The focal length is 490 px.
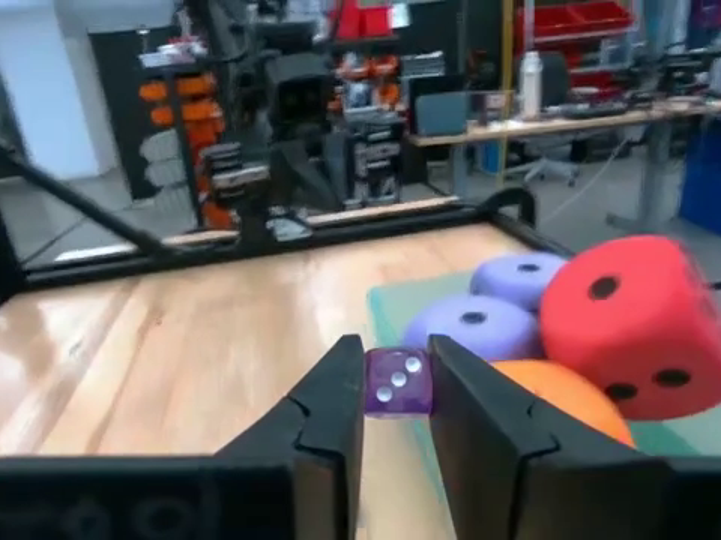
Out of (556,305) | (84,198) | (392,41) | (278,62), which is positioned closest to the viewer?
(556,305)

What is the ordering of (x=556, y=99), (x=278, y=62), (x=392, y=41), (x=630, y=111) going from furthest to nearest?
1. (x=556, y=99)
2. (x=630, y=111)
3. (x=392, y=41)
4. (x=278, y=62)

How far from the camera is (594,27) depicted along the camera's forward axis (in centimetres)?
416.1

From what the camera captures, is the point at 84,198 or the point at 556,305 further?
the point at 84,198

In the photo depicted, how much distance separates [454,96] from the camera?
7.247 ft

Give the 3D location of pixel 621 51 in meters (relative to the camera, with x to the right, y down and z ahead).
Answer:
(2.245, -1.887, 4.263)

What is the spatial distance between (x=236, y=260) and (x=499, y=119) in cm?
207.2

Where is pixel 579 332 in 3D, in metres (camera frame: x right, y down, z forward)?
(0.121, 0.035, 0.274)

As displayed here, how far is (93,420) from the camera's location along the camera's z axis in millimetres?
396

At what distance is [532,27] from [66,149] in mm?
4376

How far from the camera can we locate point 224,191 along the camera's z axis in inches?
16.58

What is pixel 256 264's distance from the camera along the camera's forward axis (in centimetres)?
70.3

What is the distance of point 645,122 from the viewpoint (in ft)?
7.648

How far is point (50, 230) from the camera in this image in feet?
11.396

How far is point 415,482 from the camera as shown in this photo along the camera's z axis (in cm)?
31.3

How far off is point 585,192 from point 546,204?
1.364 feet

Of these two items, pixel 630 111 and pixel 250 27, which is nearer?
pixel 250 27

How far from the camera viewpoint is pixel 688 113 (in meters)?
2.371

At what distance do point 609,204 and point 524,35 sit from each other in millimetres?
1670

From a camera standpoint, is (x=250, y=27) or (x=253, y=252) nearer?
(x=250, y=27)

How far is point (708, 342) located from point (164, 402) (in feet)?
1.275

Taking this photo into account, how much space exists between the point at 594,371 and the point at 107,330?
0.505 meters

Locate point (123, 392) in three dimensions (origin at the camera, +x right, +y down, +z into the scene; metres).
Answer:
(-0.215, 0.111, 0.432)
